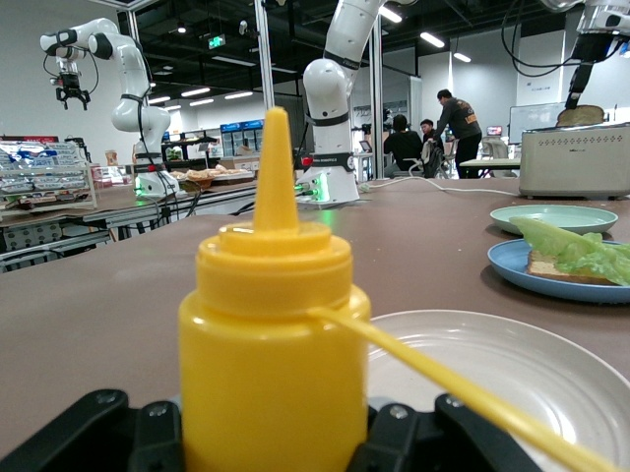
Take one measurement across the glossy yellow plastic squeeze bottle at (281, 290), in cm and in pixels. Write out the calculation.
True span ≈ 4.1 cm
Endpoints: (196, 290), (359, 290)
Span in pixels = 359 - 196 = 163 px
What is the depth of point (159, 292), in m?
0.51
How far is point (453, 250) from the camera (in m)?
0.61
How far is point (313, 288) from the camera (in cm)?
8.6
